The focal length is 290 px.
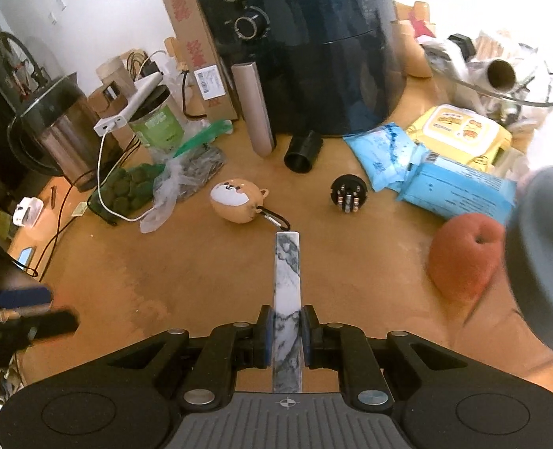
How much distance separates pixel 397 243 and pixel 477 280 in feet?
0.345

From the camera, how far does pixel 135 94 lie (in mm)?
440

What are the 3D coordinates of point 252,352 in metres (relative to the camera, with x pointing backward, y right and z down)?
(-0.090, -0.008, 0.042)

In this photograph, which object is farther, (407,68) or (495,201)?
(407,68)

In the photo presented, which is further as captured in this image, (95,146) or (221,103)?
(95,146)

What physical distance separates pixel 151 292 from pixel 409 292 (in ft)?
0.972

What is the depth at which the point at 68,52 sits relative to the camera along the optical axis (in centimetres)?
117.9

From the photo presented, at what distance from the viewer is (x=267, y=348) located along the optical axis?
0.307 feet

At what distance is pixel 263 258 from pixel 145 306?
0.530 feet

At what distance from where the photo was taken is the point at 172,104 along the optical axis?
0.484 m

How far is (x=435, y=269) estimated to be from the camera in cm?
22.8

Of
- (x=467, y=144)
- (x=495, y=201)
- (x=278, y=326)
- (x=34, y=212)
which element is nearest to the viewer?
(x=278, y=326)

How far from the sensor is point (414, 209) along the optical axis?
0.302 meters

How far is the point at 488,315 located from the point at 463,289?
0.058m

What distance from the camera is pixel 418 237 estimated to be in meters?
0.280

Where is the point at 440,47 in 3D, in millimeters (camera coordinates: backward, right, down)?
(-261, 188, -211)

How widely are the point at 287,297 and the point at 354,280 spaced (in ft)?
0.570

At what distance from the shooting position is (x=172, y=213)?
1.375 ft

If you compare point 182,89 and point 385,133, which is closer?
point 385,133

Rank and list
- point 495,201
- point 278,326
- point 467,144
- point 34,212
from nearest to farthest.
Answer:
1. point 278,326
2. point 495,201
3. point 467,144
4. point 34,212

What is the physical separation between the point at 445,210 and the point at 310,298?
0.528ft

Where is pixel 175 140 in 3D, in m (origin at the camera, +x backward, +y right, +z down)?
(-0.506, -0.185, -0.154)

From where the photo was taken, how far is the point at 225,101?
1.590 feet
